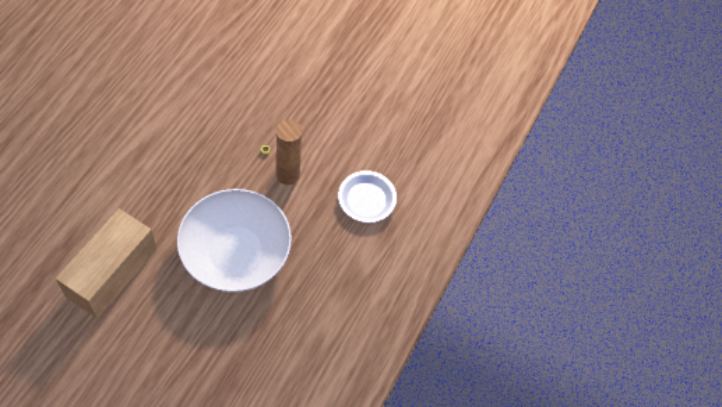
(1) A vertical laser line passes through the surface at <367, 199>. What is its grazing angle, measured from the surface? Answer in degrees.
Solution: 90
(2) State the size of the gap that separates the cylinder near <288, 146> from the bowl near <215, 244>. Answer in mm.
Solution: 36
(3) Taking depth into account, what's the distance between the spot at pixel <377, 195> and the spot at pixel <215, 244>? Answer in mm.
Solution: 176
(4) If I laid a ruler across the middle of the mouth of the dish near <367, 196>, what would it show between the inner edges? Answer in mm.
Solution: 53
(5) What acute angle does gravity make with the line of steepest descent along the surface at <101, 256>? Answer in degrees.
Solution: 90
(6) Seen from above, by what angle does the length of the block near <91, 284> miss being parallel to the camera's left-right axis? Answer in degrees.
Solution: 58
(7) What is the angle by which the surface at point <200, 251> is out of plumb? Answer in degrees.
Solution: 59
